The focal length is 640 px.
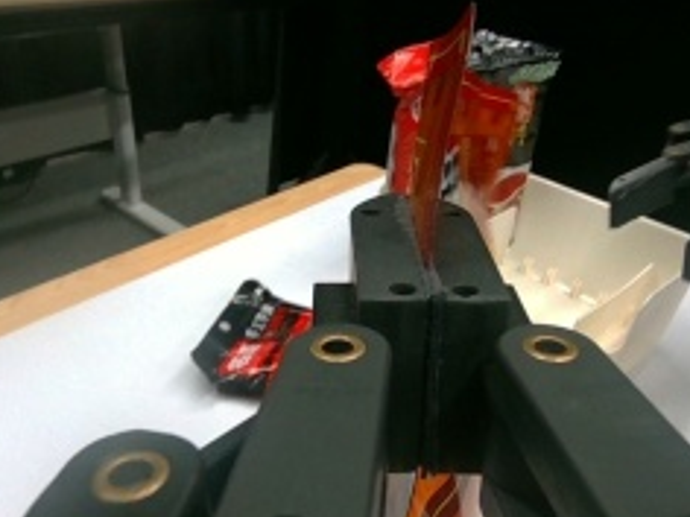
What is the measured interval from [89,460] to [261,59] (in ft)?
9.402

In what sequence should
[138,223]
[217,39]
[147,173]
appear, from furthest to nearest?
[217,39]
[147,173]
[138,223]

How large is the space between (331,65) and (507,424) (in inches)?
61.72

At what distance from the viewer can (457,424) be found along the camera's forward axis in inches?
3.53

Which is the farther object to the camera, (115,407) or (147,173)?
(147,173)

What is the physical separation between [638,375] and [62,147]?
1716 millimetres

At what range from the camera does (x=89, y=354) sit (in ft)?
1.506

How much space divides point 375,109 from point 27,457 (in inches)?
53.02

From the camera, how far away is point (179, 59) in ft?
8.246

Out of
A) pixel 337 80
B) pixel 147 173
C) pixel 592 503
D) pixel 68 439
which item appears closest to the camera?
pixel 592 503

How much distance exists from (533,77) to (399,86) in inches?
4.91

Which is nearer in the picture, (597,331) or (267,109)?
(597,331)

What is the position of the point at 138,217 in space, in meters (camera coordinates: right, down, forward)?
(-0.626, -0.124, 1.951)

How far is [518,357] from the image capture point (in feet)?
0.247

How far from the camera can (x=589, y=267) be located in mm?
535

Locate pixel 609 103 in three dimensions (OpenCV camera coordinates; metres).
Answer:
(0.487, -0.285, 1.153)

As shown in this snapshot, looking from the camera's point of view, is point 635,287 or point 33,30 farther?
point 33,30

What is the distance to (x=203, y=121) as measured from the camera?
2693mm

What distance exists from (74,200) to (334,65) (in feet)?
3.448

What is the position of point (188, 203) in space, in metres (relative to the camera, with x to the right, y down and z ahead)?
(-0.509, -0.181, 2.095)

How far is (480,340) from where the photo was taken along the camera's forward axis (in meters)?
0.087

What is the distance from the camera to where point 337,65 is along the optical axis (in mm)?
1550

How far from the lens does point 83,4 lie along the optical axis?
3.825ft
